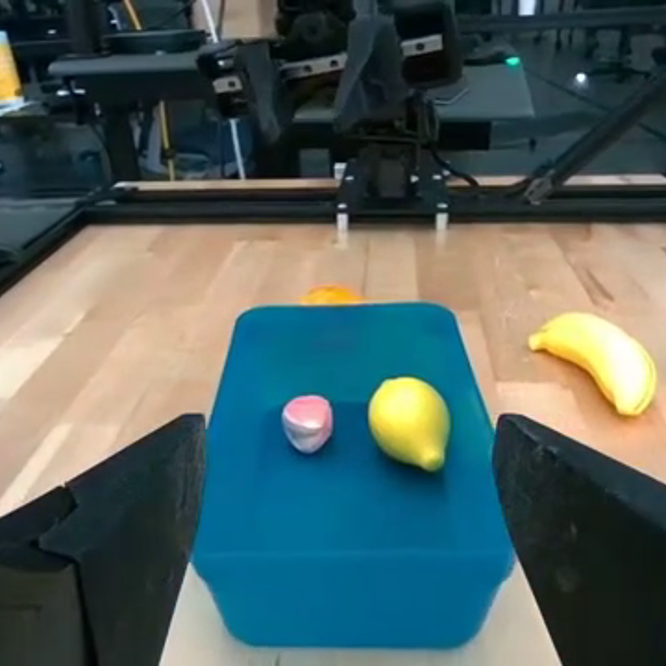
The yellow lemon located at x=407, y=420 lies to the gripper's right.
